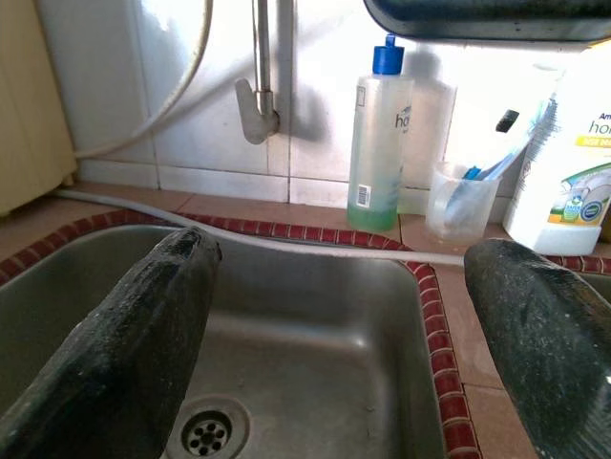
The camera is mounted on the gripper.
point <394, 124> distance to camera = 40.8 cm.
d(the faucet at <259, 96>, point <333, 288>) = 24.0 cm.
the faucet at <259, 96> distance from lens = 43.3 cm.
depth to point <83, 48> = 48.6 cm.
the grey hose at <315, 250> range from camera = 43.6 cm.
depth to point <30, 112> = 45.0 cm.
